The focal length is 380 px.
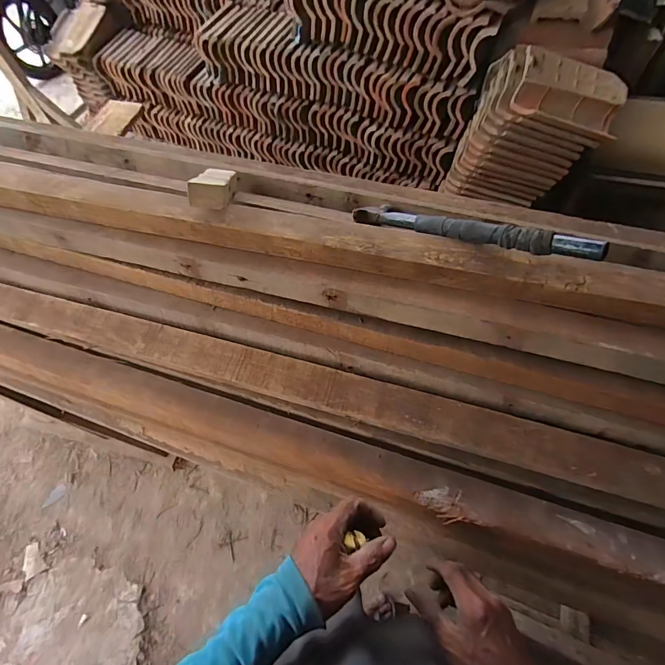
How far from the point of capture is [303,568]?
1.242 ft

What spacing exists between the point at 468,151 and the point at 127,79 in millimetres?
1845

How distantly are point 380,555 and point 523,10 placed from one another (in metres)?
1.573

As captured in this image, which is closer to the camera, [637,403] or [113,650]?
[637,403]

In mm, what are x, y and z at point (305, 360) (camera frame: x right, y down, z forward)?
(-41, 41, 568)

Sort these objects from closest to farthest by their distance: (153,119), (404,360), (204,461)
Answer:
(404,360), (204,461), (153,119)

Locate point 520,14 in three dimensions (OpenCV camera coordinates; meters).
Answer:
(0.586, -0.990, 1.188)

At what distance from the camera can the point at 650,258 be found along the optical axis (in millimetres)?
570

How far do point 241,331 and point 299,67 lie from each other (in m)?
1.483

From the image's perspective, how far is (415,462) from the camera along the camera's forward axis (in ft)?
1.743

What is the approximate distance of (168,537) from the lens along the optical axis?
129.5 cm

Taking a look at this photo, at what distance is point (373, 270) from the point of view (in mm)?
516

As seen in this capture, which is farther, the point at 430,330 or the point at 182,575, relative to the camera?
the point at 182,575

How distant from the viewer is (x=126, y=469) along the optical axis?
138.9 cm

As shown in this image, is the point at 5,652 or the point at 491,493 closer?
the point at 491,493

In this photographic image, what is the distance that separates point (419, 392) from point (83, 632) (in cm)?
134.0

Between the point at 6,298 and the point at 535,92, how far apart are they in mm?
1417

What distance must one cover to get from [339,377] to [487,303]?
0.218m

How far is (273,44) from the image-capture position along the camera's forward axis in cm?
156.0

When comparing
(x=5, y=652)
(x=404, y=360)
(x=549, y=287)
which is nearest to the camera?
(x=549, y=287)

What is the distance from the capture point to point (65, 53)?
6.356 ft

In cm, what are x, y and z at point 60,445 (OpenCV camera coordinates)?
(-103.4, 42.7, 144.6)

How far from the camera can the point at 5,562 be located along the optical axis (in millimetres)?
1248
